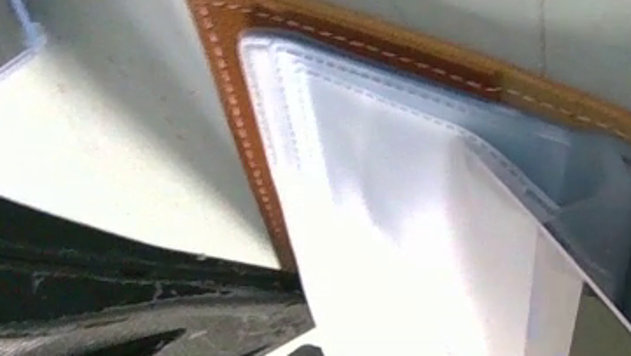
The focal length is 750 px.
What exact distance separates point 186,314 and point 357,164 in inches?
2.20

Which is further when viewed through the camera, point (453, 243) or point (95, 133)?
point (95, 133)

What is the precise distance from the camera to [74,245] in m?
0.17

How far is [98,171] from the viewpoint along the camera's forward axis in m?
0.24

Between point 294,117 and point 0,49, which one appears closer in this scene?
point 294,117

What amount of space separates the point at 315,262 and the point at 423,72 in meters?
0.07

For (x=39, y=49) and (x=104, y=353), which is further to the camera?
(x=39, y=49)

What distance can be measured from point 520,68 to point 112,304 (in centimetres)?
9.4

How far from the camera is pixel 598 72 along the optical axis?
0.10 meters

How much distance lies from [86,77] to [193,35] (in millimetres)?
52

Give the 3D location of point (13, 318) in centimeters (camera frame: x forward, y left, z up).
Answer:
(14.3, 5.2, -2.5)

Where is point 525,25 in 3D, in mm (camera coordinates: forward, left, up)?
(108, -30, 22)

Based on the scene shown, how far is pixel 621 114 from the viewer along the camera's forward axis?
0.10 m

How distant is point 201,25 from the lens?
0.15 meters

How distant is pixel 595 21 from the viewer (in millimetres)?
100

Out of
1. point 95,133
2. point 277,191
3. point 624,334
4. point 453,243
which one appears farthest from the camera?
point 95,133

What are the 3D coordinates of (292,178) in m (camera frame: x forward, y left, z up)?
(0.154, 0.004, 0.000)

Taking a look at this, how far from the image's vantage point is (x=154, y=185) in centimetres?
22.0

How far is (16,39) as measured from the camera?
194mm

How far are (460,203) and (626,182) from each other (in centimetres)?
3.0

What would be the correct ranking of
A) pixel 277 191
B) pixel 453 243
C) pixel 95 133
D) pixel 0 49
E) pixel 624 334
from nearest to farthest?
pixel 624 334, pixel 453 243, pixel 277 191, pixel 0 49, pixel 95 133

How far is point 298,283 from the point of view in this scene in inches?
7.49
